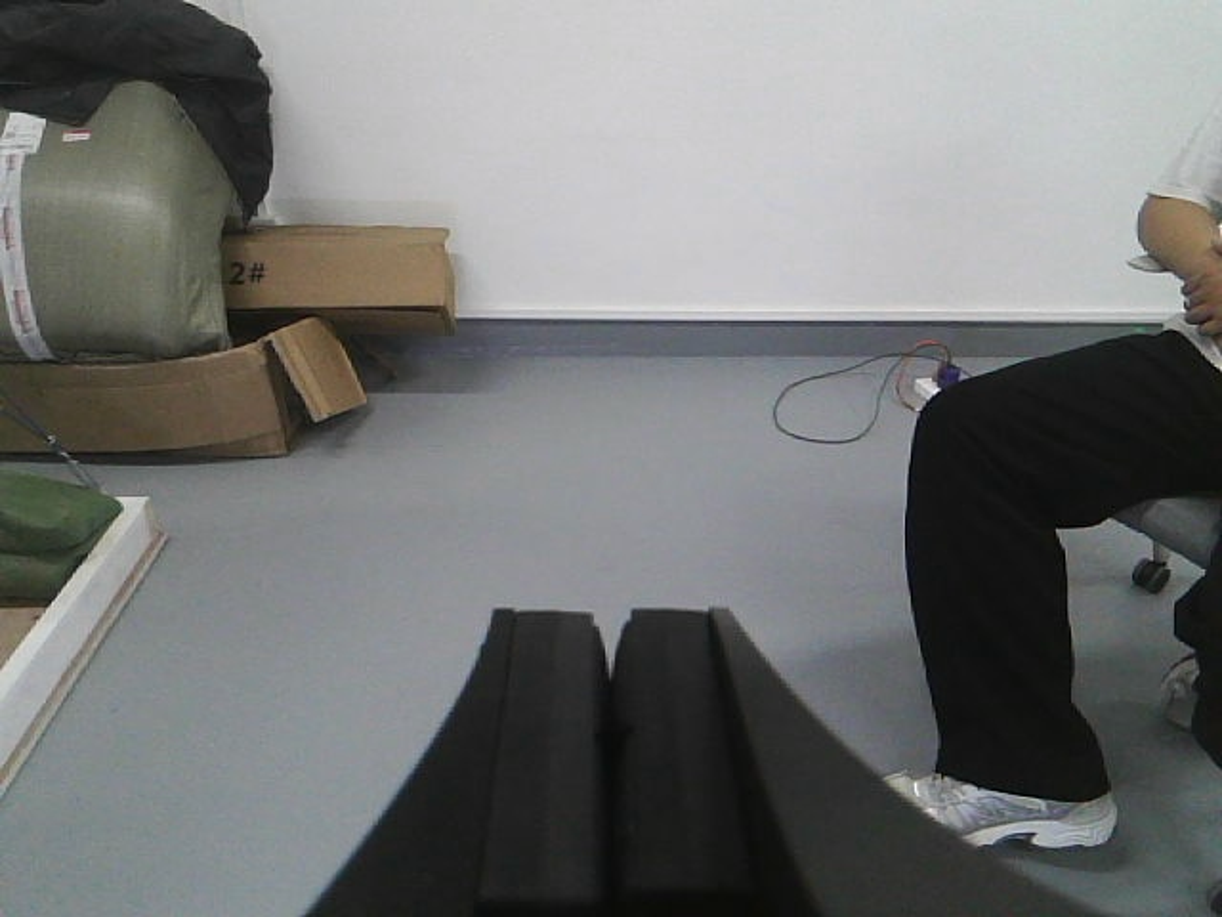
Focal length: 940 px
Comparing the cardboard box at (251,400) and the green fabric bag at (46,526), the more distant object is the cardboard box.
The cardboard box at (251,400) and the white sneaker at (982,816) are 149.8 centimeters apart.
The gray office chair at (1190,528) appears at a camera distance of 108.5 centimeters.
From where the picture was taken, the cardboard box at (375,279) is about 209.8 centimeters away.
